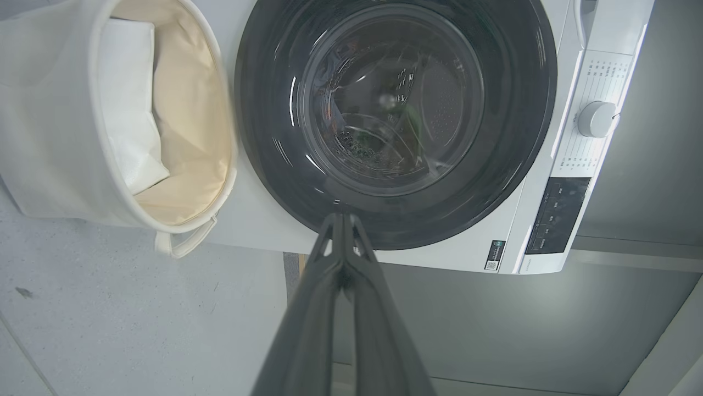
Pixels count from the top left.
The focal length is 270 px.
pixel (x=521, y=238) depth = 485 mm
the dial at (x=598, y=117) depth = 371 mm
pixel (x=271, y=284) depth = 1319 mm
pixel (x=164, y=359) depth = 645 mm
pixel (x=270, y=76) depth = 423 mm
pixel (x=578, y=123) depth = 394 mm
